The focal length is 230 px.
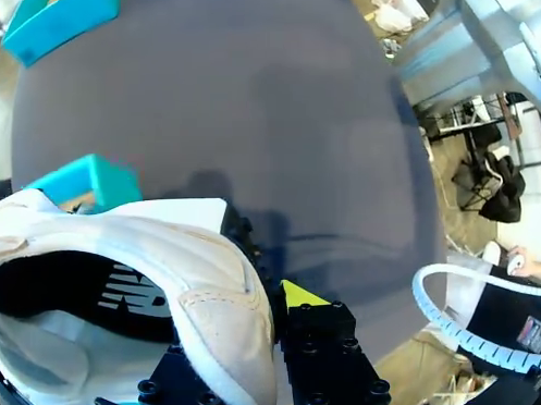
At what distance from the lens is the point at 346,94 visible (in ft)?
1.413

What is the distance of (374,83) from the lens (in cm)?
45.2

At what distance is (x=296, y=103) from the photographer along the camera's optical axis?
1.325 ft

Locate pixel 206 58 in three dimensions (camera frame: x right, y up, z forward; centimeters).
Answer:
(-12.2, 27.5, 36.6)

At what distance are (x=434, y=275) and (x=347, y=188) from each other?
0.383 m

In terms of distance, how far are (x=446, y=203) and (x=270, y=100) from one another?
6.128 feet

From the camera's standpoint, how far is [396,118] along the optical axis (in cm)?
46.3

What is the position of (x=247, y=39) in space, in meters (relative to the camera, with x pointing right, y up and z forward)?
(-0.045, 0.332, 0.385)

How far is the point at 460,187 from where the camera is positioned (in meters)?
1.574

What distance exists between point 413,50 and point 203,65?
79.4 centimetres

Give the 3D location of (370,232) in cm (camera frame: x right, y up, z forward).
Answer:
(20.3, -6.2, 43.4)

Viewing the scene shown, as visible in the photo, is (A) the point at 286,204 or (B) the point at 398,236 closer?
(A) the point at 286,204

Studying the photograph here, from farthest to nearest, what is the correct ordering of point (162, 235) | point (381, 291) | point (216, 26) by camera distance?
point (381, 291) → point (216, 26) → point (162, 235)

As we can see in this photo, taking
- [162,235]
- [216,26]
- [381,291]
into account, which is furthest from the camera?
[381,291]

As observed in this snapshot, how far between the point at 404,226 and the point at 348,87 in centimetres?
33.2

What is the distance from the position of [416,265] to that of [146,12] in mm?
879

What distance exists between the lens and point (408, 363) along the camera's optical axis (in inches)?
55.51

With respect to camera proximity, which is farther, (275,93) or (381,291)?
(381,291)

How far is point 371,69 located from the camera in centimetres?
45.3

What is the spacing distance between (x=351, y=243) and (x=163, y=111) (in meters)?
0.422

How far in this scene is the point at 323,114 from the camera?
16.36 inches

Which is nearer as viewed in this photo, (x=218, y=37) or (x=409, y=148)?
(x=218, y=37)

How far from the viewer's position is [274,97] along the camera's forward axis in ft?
1.293
